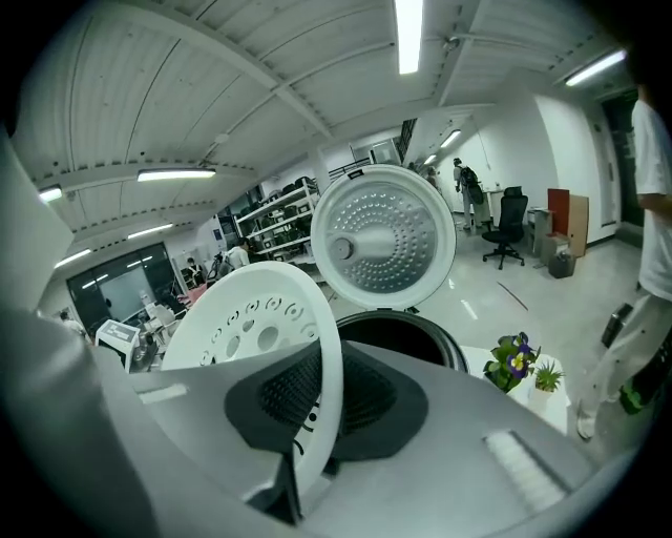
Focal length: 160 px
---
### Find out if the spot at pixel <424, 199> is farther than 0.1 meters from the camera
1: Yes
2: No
1

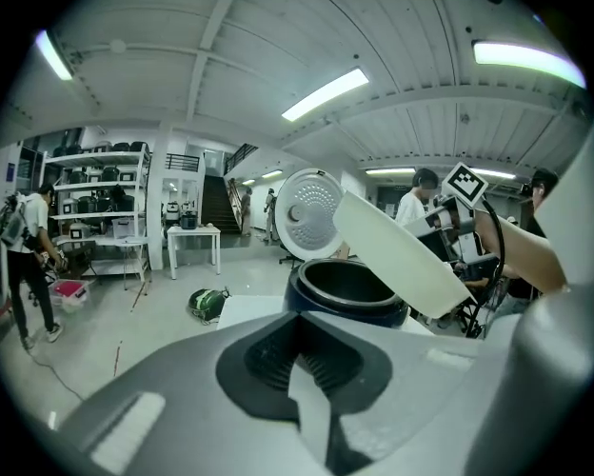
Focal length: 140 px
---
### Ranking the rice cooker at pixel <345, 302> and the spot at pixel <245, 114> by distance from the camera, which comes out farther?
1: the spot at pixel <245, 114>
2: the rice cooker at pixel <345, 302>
1

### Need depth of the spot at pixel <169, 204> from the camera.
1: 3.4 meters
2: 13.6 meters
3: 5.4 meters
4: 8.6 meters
3

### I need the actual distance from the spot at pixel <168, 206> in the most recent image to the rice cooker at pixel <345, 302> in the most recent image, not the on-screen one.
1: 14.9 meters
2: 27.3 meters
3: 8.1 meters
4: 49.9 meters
3

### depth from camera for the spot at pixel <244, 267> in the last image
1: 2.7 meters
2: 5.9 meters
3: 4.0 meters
1

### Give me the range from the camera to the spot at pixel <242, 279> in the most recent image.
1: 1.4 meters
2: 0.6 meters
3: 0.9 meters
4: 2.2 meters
4

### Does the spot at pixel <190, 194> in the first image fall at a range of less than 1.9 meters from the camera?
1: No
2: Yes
1

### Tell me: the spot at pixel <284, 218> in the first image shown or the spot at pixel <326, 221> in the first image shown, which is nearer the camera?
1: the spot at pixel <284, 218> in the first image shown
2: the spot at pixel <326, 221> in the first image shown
2

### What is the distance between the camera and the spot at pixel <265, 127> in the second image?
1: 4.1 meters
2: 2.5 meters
2

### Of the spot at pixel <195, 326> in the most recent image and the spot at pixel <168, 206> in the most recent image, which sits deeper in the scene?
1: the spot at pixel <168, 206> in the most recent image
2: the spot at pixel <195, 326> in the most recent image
1

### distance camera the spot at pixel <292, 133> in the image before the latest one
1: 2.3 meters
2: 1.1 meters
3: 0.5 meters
1

